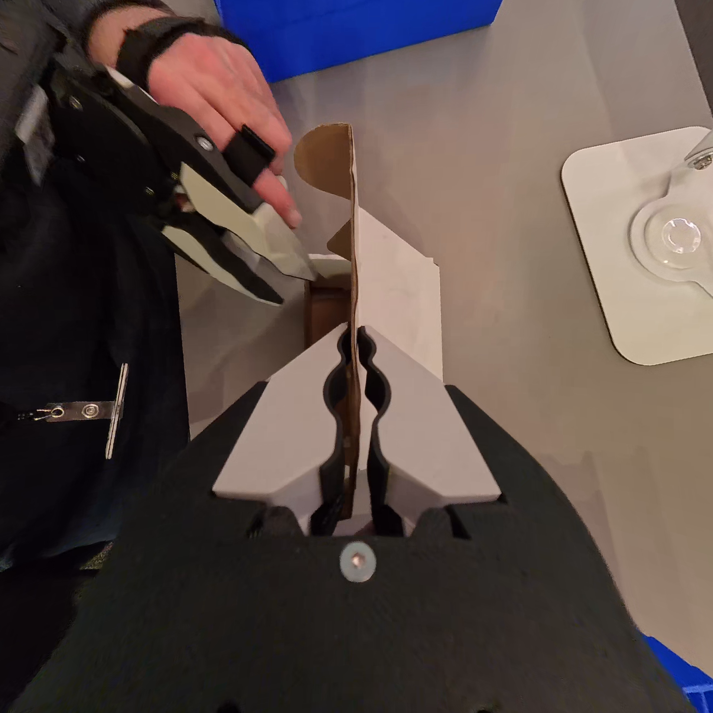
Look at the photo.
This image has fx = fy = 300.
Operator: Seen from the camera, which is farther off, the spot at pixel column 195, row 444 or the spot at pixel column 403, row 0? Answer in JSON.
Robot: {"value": "spot at pixel column 403, row 0"}
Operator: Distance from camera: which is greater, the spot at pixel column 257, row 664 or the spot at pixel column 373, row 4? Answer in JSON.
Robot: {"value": "spot at pixel column 373, row 4"}
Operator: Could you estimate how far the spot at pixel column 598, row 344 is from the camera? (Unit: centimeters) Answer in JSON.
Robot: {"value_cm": 28.8}
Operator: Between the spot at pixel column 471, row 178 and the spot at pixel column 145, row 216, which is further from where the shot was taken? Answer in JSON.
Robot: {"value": "spot at pixel column 471, row 178"}
